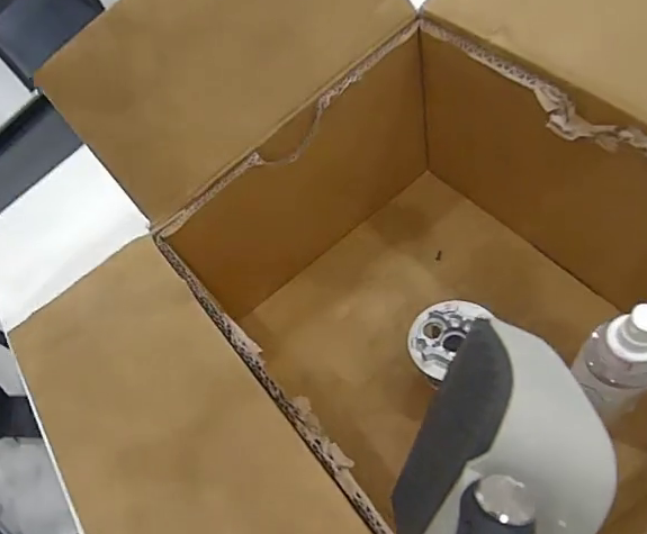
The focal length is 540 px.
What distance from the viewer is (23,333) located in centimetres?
32.7

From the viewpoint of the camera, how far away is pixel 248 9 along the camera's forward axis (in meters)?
0.38

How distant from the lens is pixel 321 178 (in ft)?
1.44

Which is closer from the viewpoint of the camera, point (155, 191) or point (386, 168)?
point (155, 191)

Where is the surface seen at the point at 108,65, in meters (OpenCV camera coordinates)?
(-0.148, -0.137, 0.357)

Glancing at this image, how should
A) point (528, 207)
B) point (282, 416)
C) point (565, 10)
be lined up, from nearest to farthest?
point (282, 416), point (565, 10), point (528, 207)

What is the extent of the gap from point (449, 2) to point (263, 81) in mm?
132

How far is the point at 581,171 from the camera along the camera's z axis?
36.1 centimetres

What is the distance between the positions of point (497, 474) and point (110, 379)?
0.878 feet

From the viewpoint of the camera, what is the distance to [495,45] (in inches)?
14.29

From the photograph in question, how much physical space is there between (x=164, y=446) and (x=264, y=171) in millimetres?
208

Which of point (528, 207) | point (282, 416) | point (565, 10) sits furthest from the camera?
point (528, 207)

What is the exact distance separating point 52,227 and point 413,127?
1.369 ft

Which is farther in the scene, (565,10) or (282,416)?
(565,10)

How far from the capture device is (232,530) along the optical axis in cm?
25.2

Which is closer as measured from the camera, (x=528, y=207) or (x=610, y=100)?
(x=610, y=100)

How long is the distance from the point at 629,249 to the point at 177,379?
0.29m

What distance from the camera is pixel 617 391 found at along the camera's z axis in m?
0.32

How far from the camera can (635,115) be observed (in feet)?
1.03

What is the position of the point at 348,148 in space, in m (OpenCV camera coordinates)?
(0.015, -0.088, 0.439)

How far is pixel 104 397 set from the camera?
0.29 meters

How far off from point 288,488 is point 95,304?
0.560 ft

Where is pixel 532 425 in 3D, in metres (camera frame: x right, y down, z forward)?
(0.029, 0.023, 0.085)
